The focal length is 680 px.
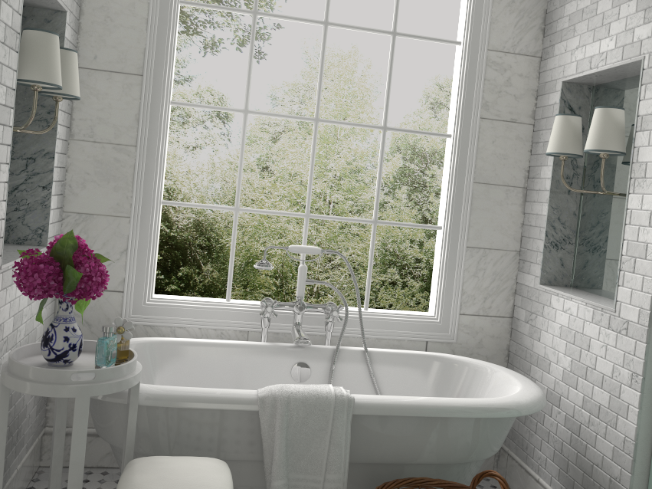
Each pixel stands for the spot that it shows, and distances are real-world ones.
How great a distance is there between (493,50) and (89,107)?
219 cm

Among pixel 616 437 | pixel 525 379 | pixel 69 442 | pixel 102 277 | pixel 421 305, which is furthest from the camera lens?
pixel 421 305

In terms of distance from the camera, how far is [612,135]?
2951 millimetres

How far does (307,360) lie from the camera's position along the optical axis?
344 centimetres

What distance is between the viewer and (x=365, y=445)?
275 centimetres

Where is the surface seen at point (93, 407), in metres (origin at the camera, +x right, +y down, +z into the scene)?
(-0.91, 0.64, 2.73)

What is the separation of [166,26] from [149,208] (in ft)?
3.06

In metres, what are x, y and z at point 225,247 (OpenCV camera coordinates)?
(-1.27, 0.04, 8.68)

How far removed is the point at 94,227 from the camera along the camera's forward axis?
3.49 meters

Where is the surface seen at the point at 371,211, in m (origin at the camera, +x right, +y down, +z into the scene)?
(0.61, -0.43, 8.95)

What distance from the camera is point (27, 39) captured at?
255cm

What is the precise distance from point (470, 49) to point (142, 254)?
2.09 meters

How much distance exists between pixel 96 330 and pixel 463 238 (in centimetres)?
203

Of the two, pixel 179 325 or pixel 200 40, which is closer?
pixel 179 325

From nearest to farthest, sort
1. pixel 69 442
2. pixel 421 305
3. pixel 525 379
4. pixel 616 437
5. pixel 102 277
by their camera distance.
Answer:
pixel 102 277 < pixel 616 437 < pixel 525 379 < pixel 69 442 < pixel 421 305

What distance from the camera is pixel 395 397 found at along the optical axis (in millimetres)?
2735

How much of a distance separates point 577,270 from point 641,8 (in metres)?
1.37

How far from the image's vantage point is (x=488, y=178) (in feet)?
12.5

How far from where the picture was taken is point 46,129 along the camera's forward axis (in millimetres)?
2962

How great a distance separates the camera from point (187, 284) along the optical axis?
8.65 m

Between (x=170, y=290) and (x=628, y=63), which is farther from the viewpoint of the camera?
(x=170, y=290)

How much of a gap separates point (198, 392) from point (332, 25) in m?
2.08

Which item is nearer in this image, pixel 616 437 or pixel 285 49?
pixel 616 437
